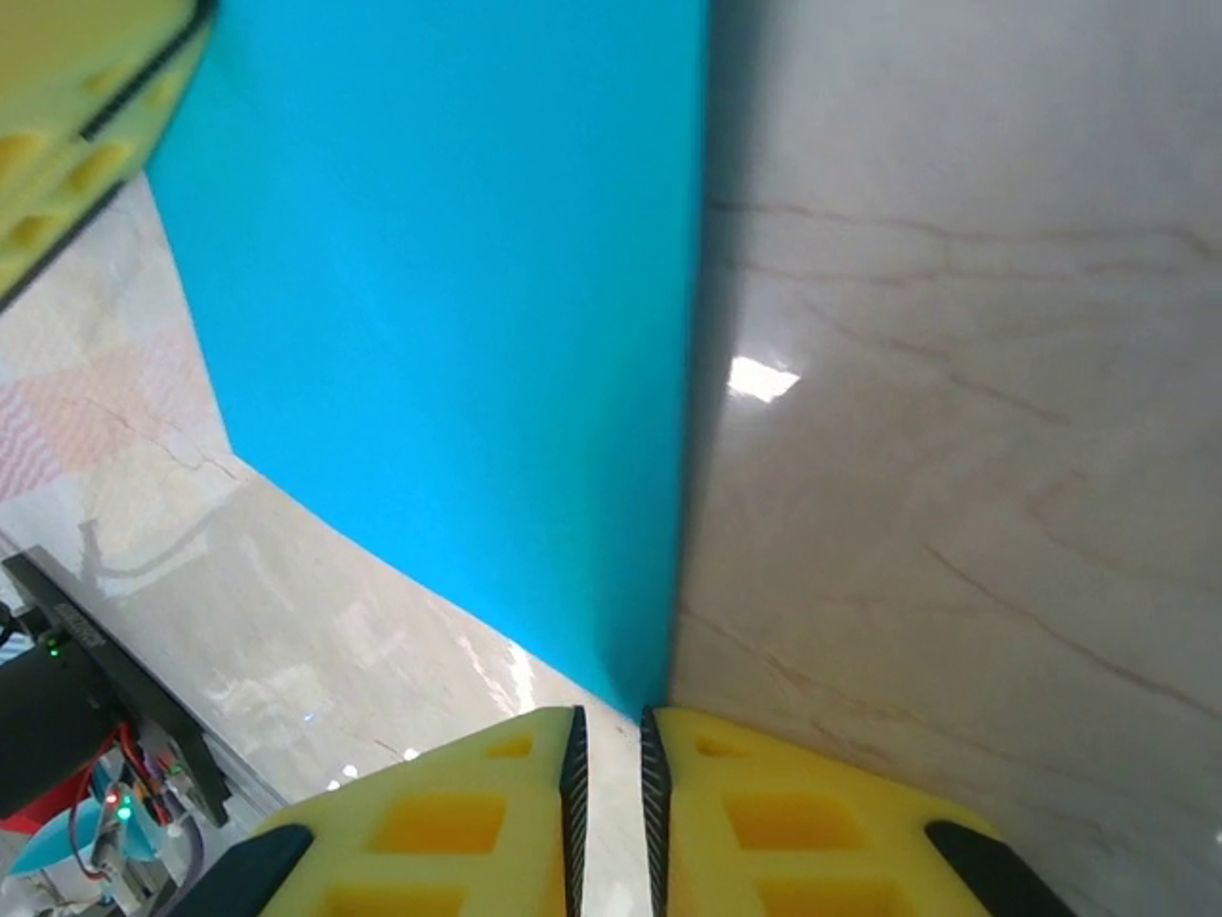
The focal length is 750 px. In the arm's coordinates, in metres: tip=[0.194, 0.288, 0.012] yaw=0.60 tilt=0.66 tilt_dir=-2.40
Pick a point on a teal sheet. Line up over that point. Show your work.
Teal sheet: pixel (430, 201)
Where the gripper would land: (627, 729)
Error right in the image ≈ -0.022 m
Error up in the image ≈ 0.062 m
Image right, in the arm's axes = (cos(yaw), sin(yaw)) = (cos(0.60), sin(0.60)) = (0.825, 0.565)
Image up, in the arm's axes = (-sin(yaw), cos(yaw)) = (-0.565, 0.825)
Move = error right × image right + error up × image up = -0.022 × (0.825, 0.565) + 0.062 × (-0.565, 0.825) = (-0.053, 0.039) m
Goal = tip + move = (0.194, 0.288) + (-0.053, 0.039) = (0.141, 0.327) m
Distance to move = √((-0.053)² + 0.039²) = 0.066 m
Lined up before moving (within 0.02 m)? 0.066 ≥ 0.02, so no
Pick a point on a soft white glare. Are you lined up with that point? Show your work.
Soft white glare: pixel (757, 381)
Where the gripper would land: (627, 729)
Error right in the image ≈ 0.013 m
Error up in the image ≈ 0.052 m
Image right, in the arm's axes = (cos(yaw), sin(yaw)) = (cos(0.60), sin(0.60)) = (0.825, 0.565)
Image up, in the arm's axes = (-sin(yaw), cos(yaw)) = (-0.565, 0.825)
Move = error right × image right + error up × image up = 0.013 × (0.825, 0.565) + 0.052 × (-0.565, 0.825) = (-0.019, 0.050) m
Goal = tip + move = (0.194, 0.288) + (-0.019, 0.050) = (0.175, 0.338) m
Distance to move = √((-0.019)² + 0.050²) = 0.053 m
Lined up (within 0.02 m)? 0.053 ≥ 0.02, so no
